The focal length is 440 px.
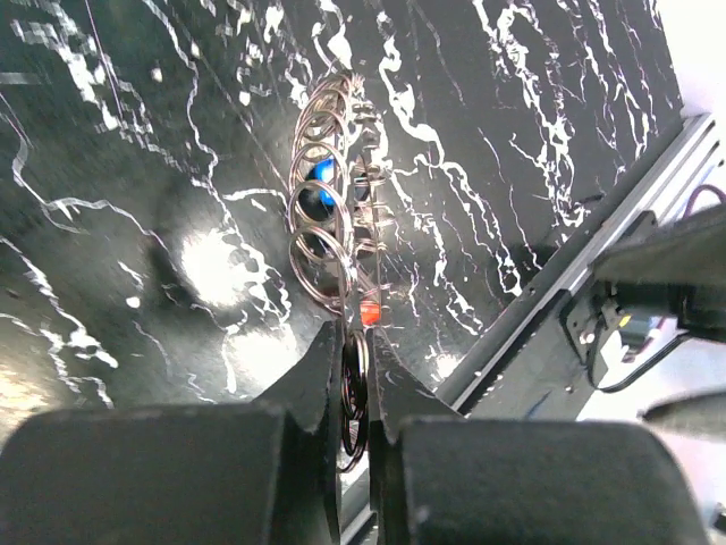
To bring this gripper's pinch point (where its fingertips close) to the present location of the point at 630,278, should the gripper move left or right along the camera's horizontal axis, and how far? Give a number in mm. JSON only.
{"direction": "right", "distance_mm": 98}

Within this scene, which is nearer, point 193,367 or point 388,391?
point 388,391

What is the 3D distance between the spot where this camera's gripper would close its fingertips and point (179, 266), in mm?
149

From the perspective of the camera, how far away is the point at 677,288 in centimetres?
40.6

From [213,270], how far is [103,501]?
0.802 feet

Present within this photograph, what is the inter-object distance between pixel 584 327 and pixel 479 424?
18.22 inches

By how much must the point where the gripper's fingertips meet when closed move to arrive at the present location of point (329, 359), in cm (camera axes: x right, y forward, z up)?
(-0.6, -4.5, 0.0)

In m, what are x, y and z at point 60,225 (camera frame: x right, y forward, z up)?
(-0.154, 0.222, 0.026)

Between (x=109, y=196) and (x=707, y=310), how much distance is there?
1.497ft

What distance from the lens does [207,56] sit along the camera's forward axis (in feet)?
0.84

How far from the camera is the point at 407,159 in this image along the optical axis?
333 millimetres

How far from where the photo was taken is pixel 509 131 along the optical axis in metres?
0.39

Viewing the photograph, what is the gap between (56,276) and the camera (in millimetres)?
222

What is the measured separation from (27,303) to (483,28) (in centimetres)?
37.8

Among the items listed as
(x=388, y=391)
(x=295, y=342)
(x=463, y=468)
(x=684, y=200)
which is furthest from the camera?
(x=684, y=200)

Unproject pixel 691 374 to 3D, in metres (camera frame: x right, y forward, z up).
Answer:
(0.448, 0.599, -0.134)

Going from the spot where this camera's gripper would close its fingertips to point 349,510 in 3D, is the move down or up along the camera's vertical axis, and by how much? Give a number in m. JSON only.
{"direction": "down", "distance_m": 0.155}

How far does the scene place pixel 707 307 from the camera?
37.3 cm

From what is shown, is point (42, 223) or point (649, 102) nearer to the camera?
point (42, 223)

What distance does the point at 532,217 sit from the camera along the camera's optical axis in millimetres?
412

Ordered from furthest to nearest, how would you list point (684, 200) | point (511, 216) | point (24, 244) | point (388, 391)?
point (684, 200)
point (511, 216)
point (24, 244)
point (388, 391)

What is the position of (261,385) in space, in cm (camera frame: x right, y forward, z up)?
(-2.1, 8.8, -2.2)

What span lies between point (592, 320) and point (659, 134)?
258mm

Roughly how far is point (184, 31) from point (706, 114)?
26.31 inches

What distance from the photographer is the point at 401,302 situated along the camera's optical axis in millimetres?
336

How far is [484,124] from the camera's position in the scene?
0.37 m

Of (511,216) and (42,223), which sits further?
(511,216)
